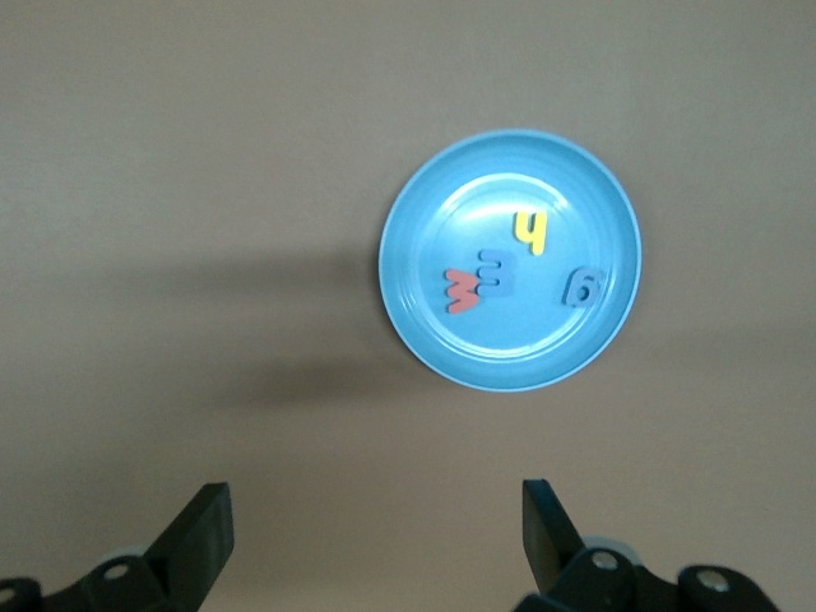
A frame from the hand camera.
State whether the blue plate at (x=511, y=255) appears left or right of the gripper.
Right
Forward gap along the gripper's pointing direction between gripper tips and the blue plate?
0.239 metres
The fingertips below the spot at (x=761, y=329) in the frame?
Yes
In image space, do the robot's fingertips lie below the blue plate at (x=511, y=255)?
Yes
